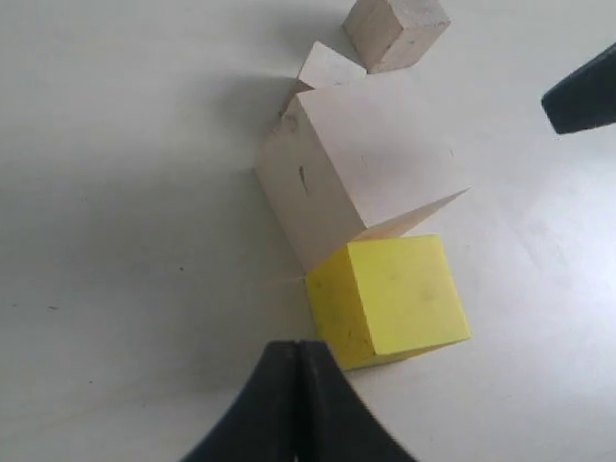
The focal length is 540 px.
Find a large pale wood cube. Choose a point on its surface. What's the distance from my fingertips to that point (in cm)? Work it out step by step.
Where the fingertips would meet: pixel (304, 382), depth: about 12.0 cm
Large pale wood cube: pixel (358, 163), depth: about 27.7 cm
Forward = object depth - fingertip depth = 27.7 - 12.0 = 15.7 cm
Right of the fingertips: about 3.0 cm
Down from the fingertips: about -7.0 cm
Straight-line distance = sqrt(forward^2 + right^2 + down^2) = sqrt(15.7^2 + 3.0^2 + (-7.0)^2) = 17.4 cm
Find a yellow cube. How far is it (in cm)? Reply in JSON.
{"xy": [382, 295], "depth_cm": 27.6}
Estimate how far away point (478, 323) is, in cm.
36.8
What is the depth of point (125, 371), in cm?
27.6
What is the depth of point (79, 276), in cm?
28.5
